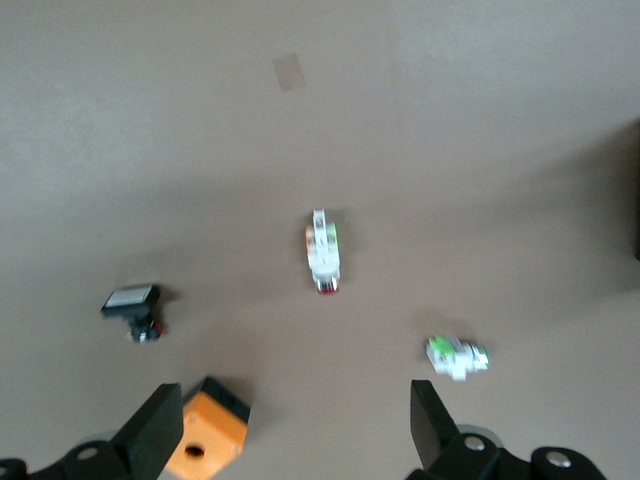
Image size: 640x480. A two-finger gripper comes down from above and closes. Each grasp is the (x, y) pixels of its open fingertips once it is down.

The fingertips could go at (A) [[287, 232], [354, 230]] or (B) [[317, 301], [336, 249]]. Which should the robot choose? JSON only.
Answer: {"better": "A", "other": "finger_hits_object"}

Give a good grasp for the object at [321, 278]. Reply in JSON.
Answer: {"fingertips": [[298, 252], [347, 247]]}

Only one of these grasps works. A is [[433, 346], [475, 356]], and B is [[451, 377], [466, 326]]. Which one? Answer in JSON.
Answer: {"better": "B", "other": "too_narrow"}

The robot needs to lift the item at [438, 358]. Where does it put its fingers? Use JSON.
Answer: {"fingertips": [[443, 377], [463, 324]]}

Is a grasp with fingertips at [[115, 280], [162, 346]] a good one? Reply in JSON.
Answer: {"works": true}

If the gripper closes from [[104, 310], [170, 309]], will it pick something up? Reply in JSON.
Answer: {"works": true}

